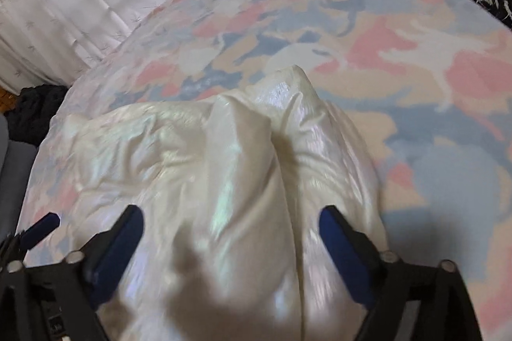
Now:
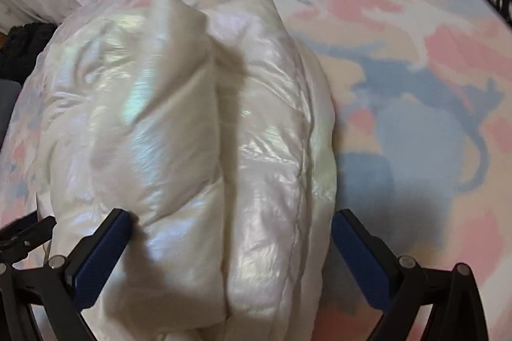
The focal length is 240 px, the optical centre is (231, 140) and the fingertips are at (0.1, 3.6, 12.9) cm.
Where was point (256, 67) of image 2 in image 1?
[304, 157]
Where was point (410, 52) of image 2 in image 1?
[435, 91]
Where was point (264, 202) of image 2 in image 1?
[327, 289]
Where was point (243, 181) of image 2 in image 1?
[307, 270]
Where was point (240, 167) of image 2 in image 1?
[304, 258]
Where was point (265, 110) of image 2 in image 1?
[320, 201]
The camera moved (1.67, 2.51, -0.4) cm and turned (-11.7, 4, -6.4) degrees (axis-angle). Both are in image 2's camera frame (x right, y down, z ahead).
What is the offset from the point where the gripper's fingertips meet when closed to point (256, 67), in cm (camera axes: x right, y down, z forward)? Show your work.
Same point in image 1: (304, 157)
Lens distortion: too large to triangulate
Depth by eye ≈ 14.3 cm
Right of the camera ≈ 1.5 cm
Down from the camera ≈ -4.5 cm
From the fingertips = (right, down, depth) - fingertips = (1.5, -4.5, 14.3) - (0.1, 3.6, 12.9) = (1.4, -8.1, 1.4) cm
Would the fingertips close on that exact spot? no
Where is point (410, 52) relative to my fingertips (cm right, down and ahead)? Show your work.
Same point in image 1: (435, 91)
Lens distortion: too large to triangulate
Depth by eye ≈ 16.9 cm
Right of the camera ≈ 17.0 cm
Down from the camera ≈ -8.4 cm
From the fingertips = (right, down, depth) - fingertips = (17.0, -8.4, 16.9) - (0.1, 3.6, 12.9) = (16.9, -12.0, 4.0) cm
Would the fingertips close on that exact spot? no
